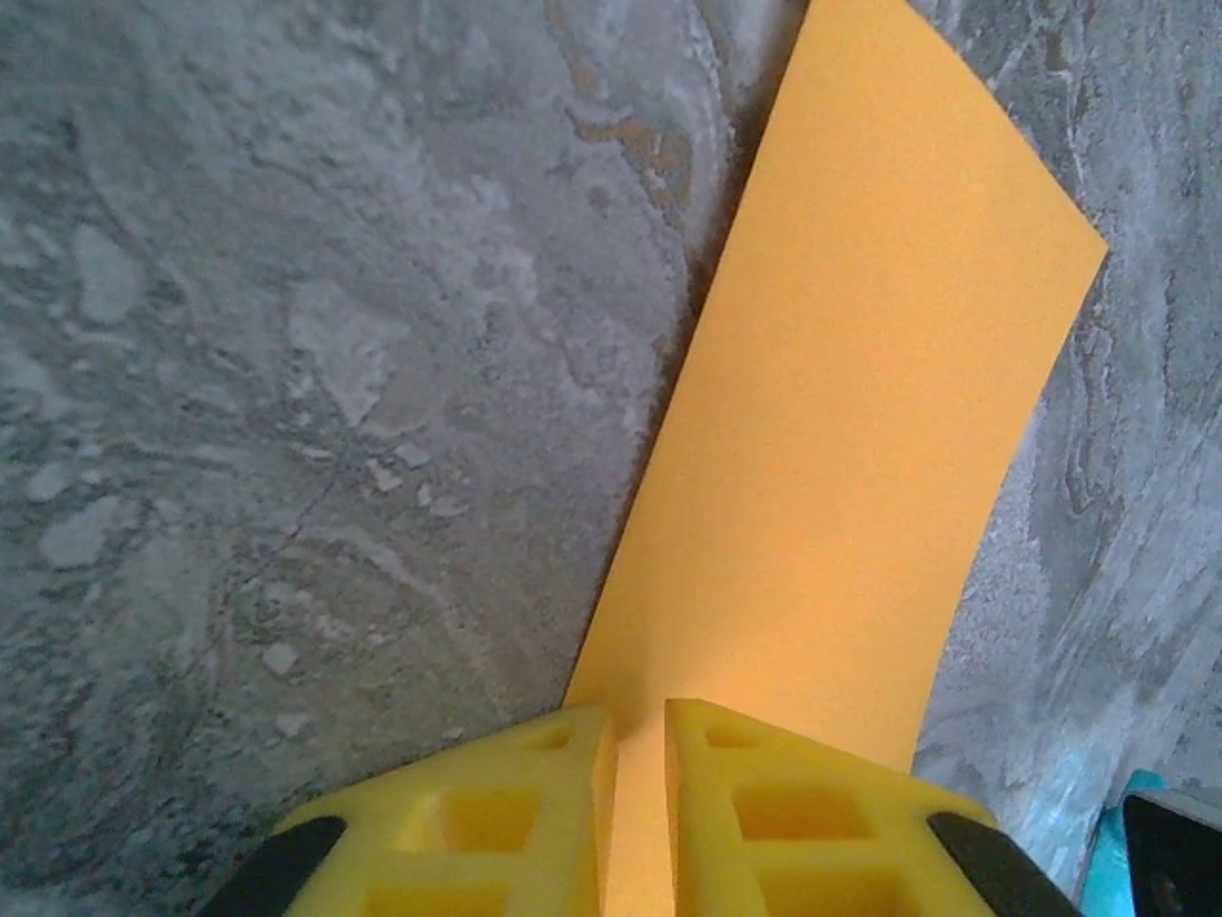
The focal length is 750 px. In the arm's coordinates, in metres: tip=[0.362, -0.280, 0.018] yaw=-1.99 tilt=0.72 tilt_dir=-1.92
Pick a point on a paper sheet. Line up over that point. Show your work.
Paper sheet: pixel (905, 272)
Where the gripper would land: (622, 734)
Error right in the picture ≈ 0.050 m
Error up in the picture ≈ 0.053 m
Picture right, in the arm's axes = (cos(yaw), sin(yaw)) = (cos(-1.99), sin(-1.99)) = (-0.407, -0.913)
Picture up, in the arm's axes = (-sin(yaw), cos(yaw)) = (0.913, -0.407)
Move = error right * picture right + error up * picture up = 0.050 * (-0.407, -0.913) + 0.053 * (0.913, -0.407) = (0.028, -0.067) m
Target = tip + move = (0.362, -0.280) + (0.028, -0.067) = (0.390, -0.347) m
Length of the move = sqrt(0.028^2 + (-0.067)^2) = 0.073 m
Already lined up (within 0.02 m)? 0.073 >= 0.02, so no
